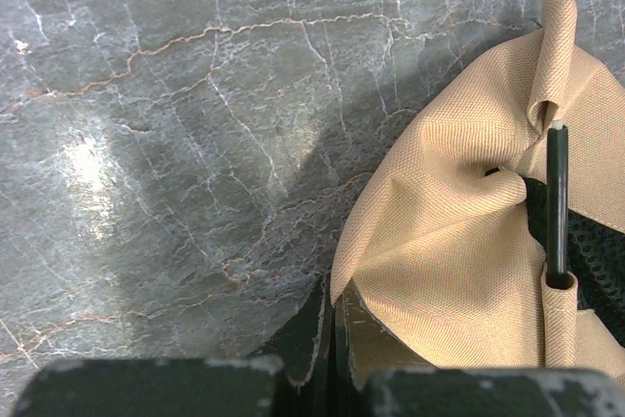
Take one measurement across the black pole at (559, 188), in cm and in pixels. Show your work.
Actual size ≈ 5.6 cm
Opposite edges: (559, 121), (559, 288)
Size in the image = 288 − 121 = 167 px
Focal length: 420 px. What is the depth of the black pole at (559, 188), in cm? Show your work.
Distance from the camera = focal length × actual size / size in the image = 420 × 5.6 / 167 = 14.1 cm
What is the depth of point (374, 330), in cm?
9.3
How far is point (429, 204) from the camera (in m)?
0.132
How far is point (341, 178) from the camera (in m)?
0.140
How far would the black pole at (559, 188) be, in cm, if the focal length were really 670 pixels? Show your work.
Distance from the camera = focal length × actual size / size in the image = 670 × 5.6 / 167 = 22.5 cm
